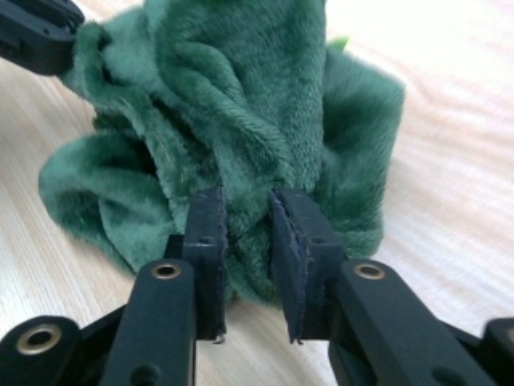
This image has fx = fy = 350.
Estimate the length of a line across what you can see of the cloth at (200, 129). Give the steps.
Actual size: about 11.7 cm
Endpoints: (93, 104), (386, 173)
Apparent size = sqrt((386 - 93)^2 + (173 - 104)^2) = 301 px
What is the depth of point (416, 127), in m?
0.169
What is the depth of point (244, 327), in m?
0.139
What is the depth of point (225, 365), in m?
0.133
